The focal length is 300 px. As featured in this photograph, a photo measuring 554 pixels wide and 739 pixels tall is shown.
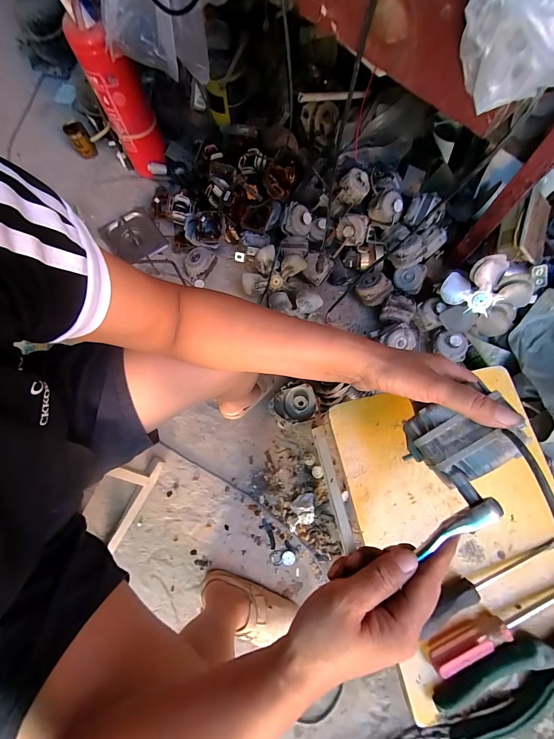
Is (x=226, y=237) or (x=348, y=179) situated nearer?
(x=348, y=179)

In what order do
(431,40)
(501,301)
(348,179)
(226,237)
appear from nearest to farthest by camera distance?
(431,40) → (501,301) → (348,179) → (226,237)

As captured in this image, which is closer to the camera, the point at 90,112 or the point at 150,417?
the point at 150,417

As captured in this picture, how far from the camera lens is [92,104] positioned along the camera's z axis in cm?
91.3

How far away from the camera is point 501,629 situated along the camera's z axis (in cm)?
30.7

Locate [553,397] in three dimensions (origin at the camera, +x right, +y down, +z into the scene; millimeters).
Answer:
(574, 57, 622)

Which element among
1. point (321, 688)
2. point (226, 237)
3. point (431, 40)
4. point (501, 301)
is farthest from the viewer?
point (226, 237)

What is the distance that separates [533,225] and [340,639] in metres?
0.929

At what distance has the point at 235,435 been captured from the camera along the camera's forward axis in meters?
0.802

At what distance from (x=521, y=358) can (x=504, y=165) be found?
0.525 metres

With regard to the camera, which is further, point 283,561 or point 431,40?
point 283,561

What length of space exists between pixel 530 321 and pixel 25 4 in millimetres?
1782

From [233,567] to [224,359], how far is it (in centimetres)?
63.6

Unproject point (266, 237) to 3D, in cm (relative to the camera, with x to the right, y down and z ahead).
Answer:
(-3.0, -38.7, 88.3)

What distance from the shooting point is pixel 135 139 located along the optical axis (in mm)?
899

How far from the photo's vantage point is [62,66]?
1.080m

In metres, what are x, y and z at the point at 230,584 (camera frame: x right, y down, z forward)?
(-0.105, 0.486, 0.676)

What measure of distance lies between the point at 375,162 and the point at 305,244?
351mm

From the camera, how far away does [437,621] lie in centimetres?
30.4

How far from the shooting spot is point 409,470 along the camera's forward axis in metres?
0.361

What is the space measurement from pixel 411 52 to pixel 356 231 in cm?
50.6

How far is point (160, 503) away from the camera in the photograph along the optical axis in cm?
75.9

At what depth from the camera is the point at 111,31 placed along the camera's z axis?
484mm
